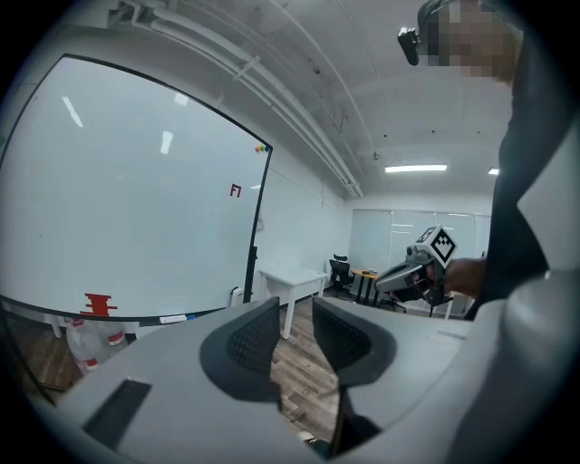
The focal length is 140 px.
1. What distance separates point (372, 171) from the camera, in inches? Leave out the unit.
143.2
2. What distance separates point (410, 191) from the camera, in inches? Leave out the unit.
118.9
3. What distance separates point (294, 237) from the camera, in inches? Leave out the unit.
93.6
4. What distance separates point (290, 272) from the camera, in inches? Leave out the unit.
78.1
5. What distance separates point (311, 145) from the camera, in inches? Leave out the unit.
78.8
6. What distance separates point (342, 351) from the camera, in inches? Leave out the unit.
2.7
